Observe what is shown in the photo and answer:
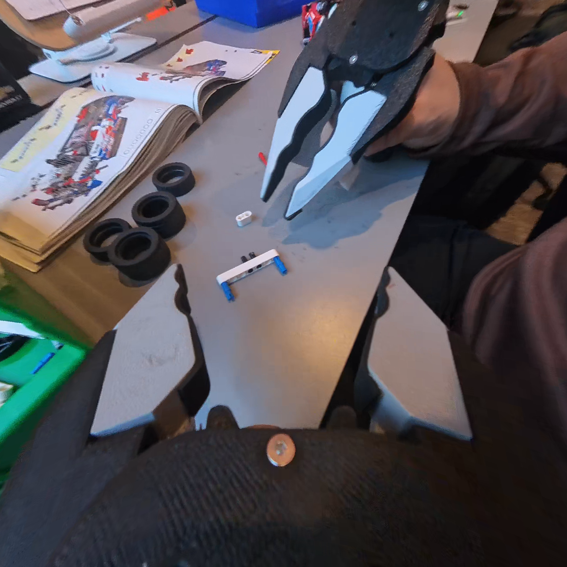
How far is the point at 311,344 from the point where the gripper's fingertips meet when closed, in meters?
0.06

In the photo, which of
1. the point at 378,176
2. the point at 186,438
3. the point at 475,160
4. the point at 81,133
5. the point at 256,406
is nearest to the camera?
the point at 186,438

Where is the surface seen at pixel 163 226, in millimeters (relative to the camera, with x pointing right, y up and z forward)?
(-110, 52, 217)

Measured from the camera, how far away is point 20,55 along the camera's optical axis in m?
0.59

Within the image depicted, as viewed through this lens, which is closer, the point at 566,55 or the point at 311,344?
the point at 311,344

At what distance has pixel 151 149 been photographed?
278 millimetres

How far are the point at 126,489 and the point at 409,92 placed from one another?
220 mm

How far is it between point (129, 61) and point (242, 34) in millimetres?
240

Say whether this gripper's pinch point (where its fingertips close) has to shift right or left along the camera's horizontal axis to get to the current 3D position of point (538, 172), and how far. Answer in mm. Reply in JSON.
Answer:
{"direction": "right", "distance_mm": 750}

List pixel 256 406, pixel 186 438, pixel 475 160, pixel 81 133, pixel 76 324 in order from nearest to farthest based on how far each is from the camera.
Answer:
pixel 186 438 → pixel 256 406 → pixel 76 324 → pixel 81 133 → pixel 475 160

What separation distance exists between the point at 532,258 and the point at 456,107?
13.9 cm

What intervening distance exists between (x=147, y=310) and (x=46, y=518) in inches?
2.35

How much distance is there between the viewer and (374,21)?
6.15 inches

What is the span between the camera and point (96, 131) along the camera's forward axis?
29.2 cm

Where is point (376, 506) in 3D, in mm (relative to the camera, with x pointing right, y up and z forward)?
(17, -40, 42)

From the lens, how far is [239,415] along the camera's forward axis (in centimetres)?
14.9

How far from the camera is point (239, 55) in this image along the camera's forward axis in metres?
0.45

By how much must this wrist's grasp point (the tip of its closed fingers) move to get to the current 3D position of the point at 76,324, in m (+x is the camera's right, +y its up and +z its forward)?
(-0.165, -0.048, 0.037)

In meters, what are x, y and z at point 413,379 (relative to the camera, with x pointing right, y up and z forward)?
(0.037, -0.027, 0.068)

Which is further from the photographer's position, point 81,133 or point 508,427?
point 81,133

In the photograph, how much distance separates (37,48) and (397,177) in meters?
0.91

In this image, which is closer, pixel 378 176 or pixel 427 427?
pixel 427 427

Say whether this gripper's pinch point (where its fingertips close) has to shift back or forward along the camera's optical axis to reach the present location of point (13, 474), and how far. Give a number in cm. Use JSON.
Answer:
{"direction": "back", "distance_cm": 10.2}

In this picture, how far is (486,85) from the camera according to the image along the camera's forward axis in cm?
20.4

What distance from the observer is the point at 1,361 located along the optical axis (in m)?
0.17

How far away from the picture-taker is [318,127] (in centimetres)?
20.9

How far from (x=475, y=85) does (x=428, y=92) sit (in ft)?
0.17
